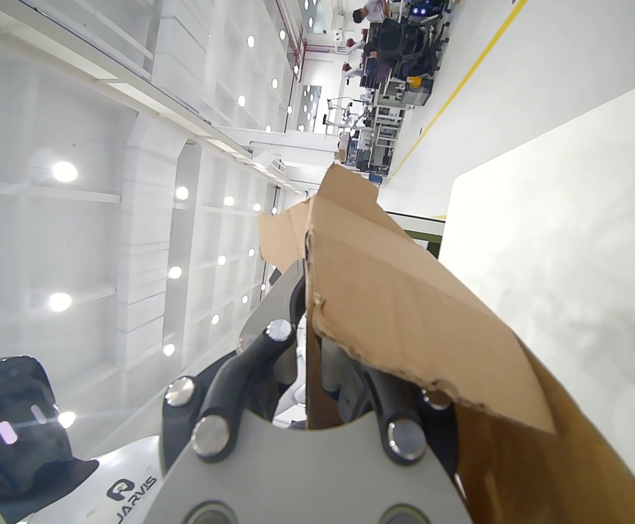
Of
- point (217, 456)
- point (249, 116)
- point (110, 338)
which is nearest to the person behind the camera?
point (217, 456)

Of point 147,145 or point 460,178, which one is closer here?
point 460,178

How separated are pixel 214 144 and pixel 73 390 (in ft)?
15.20

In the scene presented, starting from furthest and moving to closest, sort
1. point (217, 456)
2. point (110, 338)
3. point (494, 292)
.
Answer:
1. point (110, 338)
2. point (494, 292)
3. point (217, 456)

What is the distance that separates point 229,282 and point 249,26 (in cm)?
576.9

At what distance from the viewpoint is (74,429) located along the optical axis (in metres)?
3.42

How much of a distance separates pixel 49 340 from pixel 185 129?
12.160ft

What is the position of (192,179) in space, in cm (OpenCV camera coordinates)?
(-245.0, -162.3, 489.4)

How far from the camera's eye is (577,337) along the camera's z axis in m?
0.25

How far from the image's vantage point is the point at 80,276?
11.425 ft

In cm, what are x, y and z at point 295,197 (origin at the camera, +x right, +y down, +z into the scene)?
(-71.6, -199.0, 768.7)

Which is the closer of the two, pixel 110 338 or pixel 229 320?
pixel 110 338

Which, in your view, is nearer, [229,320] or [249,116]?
[249,116]

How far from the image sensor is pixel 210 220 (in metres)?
5.46

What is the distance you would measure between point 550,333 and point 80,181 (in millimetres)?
4721

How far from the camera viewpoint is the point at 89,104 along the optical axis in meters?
3.12

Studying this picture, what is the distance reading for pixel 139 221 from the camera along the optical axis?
3.97 metres

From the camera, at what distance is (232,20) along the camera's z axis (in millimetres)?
4590

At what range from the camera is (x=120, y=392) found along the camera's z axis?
4.04 meters

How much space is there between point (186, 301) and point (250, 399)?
18.570 ft

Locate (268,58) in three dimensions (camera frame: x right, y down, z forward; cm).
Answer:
(-123.6, -507.4, 601.3)

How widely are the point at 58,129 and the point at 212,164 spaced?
8.726 feet

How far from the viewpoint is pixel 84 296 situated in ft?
11.61
